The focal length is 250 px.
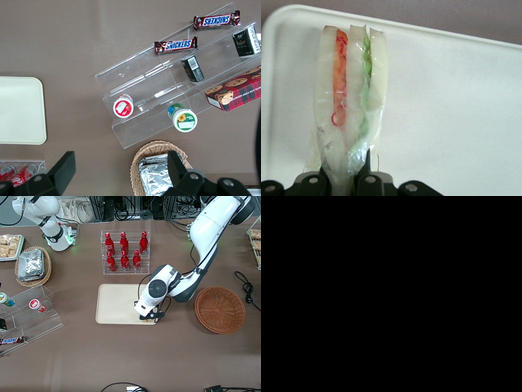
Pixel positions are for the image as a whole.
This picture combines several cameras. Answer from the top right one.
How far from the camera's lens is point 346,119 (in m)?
0.14

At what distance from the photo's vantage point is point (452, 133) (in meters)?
0.28

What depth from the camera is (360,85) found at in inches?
5.77

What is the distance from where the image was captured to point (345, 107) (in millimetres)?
143

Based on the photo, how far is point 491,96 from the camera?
0.28 meters

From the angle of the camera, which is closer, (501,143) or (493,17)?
(493,17)

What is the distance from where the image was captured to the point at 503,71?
267 millimetres

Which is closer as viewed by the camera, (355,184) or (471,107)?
(355,184)

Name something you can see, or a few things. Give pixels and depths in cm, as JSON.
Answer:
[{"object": "sandwich", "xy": [348, 91], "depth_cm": 14.5}]

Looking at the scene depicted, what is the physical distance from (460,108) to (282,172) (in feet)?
0.68

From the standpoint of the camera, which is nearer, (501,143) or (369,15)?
(369,15)

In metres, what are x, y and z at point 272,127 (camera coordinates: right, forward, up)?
(-0.124, 0.246, -0.031)

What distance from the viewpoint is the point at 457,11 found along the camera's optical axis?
238mm

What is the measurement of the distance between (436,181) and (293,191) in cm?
22.3

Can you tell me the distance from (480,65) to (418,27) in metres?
0.08

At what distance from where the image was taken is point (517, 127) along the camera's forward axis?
296 mm

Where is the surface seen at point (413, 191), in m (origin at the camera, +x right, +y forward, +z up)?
(0.009, 0.110, -0.040)

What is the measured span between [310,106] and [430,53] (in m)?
0.13
